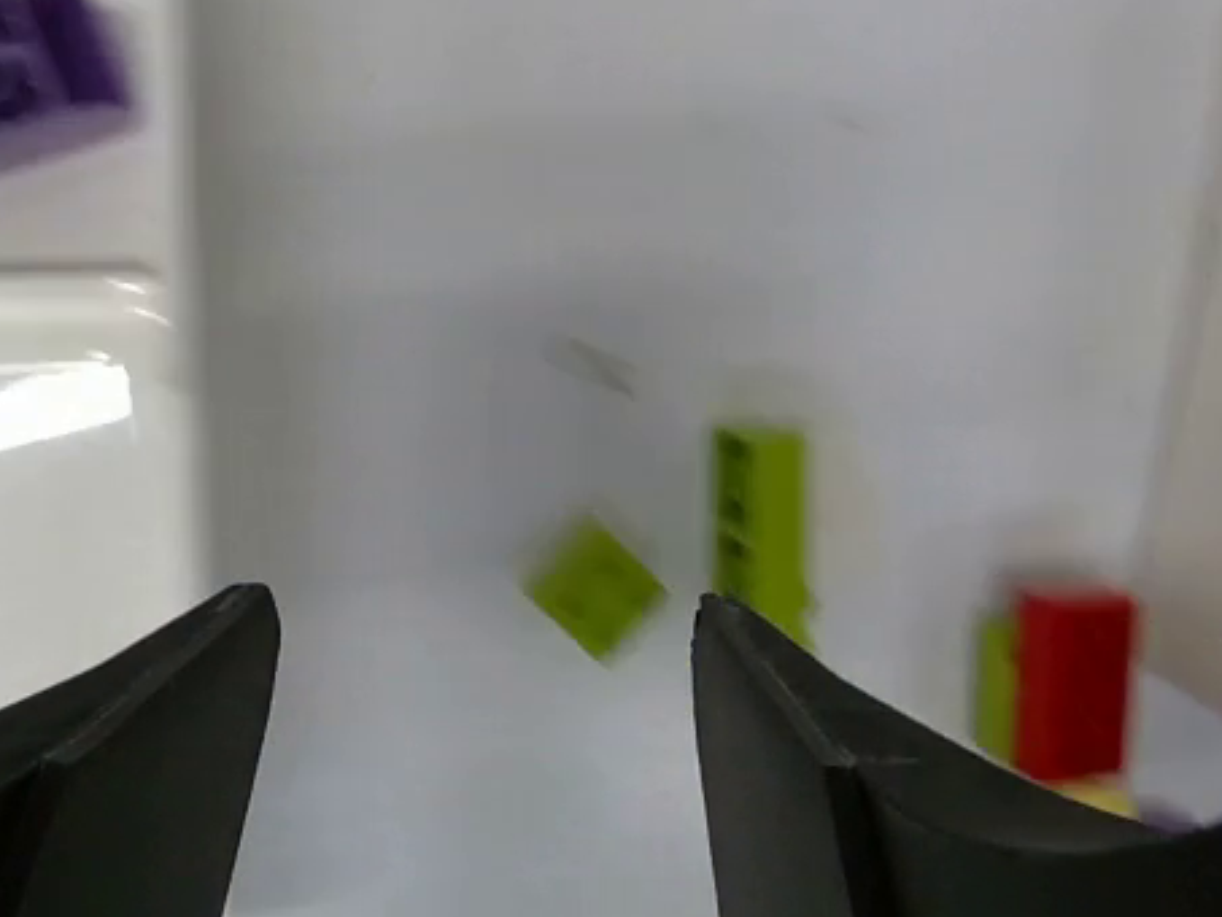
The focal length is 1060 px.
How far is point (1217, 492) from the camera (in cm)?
35.5
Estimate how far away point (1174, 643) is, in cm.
36.9
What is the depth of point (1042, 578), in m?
0.383
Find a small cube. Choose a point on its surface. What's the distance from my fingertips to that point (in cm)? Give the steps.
Where the fingertips would meet: at (469, 616), depth ≈ 14.9 cm
Small cube: at (594, 583), depth ≈ 32.6 cm
Forward = object depth − fingertip depth = 32.6 − 14.9 = 17.7 cm
Right of the fingertips ≈ 3.1 cm
Down from the fingertips ≈ 1.0 cm
Total distance = √(forward² + right² + down²) = √(17.7² + 3.1² + 1.0²) = 18.0 cm
